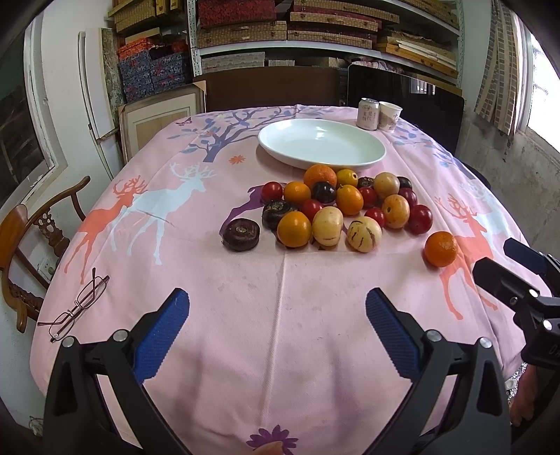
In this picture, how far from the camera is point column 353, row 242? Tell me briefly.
Roughly 225mm from the viewpoint.
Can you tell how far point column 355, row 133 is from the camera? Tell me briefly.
Roughly 441mm from the viewpoint.
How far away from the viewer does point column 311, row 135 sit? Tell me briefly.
About 457mm.
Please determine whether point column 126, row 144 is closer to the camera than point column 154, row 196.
no
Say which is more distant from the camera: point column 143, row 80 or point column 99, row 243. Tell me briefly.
Point column 143, row 80.
